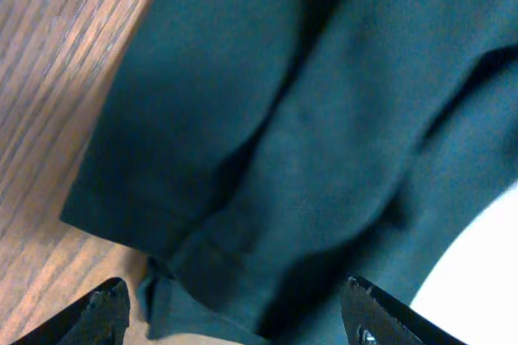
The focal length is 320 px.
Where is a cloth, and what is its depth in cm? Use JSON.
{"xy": [321, 125], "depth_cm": 14.3}
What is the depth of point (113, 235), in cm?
14.0
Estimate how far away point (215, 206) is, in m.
0.148
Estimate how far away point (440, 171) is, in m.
0.154
